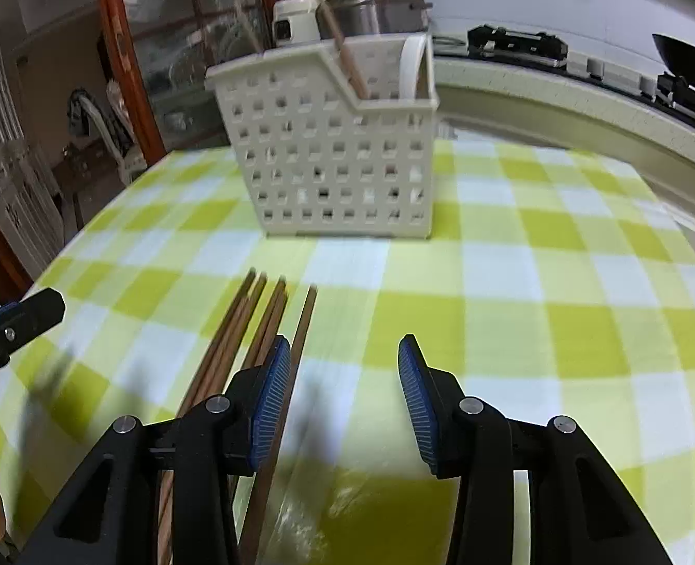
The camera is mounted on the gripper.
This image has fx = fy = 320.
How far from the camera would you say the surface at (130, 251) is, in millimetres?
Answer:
297 millimetres
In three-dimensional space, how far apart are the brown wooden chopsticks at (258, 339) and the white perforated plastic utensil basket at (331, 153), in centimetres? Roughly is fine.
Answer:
13 centimetres
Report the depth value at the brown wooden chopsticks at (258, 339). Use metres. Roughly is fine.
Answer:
0.19 metres
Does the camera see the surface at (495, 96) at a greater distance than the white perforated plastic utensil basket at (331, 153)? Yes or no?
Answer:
yes
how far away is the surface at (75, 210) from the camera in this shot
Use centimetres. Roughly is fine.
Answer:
263 centimetres
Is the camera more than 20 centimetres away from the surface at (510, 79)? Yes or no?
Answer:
yes
